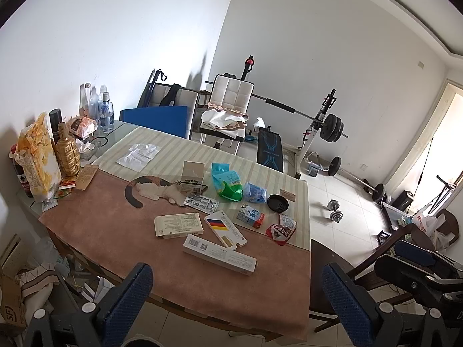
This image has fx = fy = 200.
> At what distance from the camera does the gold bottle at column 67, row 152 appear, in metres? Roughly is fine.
Maybe 0.52 m.
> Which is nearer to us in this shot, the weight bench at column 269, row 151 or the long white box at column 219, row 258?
I'd say the long white box.
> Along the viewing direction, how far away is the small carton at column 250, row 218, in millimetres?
I'd estimate 675 mm.
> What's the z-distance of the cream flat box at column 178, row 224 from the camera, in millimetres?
It's roughly 599 mm from the lens.
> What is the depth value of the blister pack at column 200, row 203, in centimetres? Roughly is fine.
About 70 cm from the camera.
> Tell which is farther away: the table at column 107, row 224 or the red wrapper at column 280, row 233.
That's the red wrapper.
